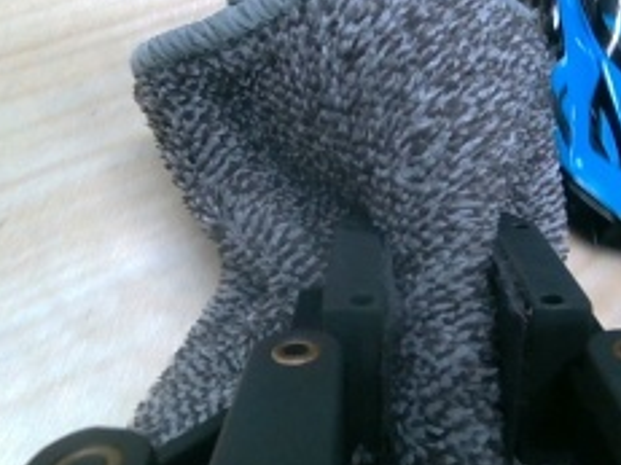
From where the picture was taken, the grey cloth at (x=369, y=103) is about 3.2 in away.
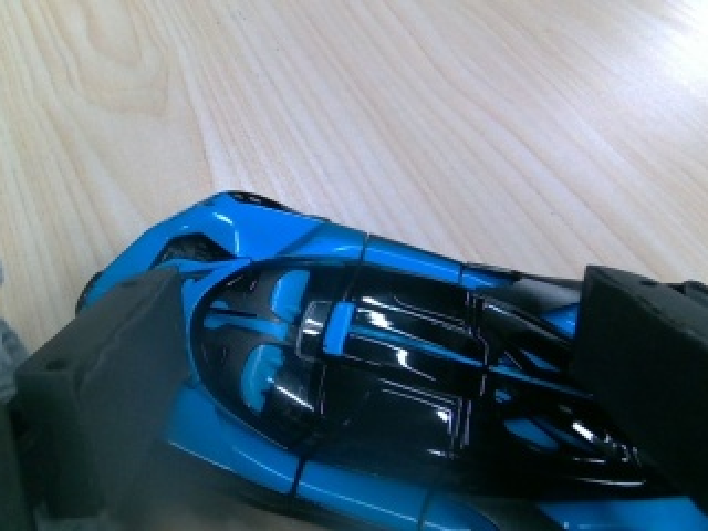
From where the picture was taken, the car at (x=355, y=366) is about 3.6 in away.
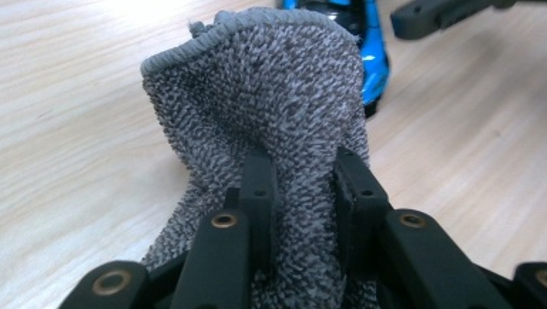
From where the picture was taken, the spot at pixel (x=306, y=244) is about 3.0 in away.
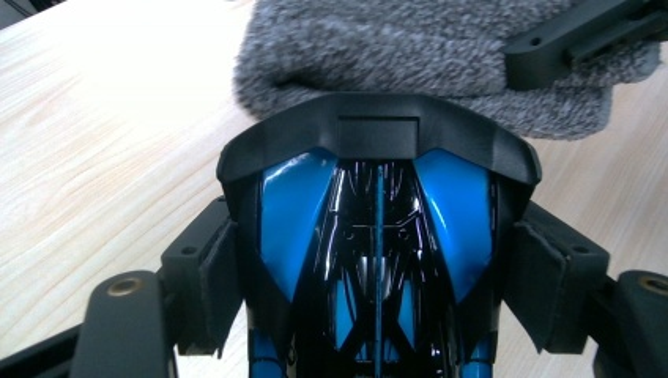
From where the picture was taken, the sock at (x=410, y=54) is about 4.6 in away.
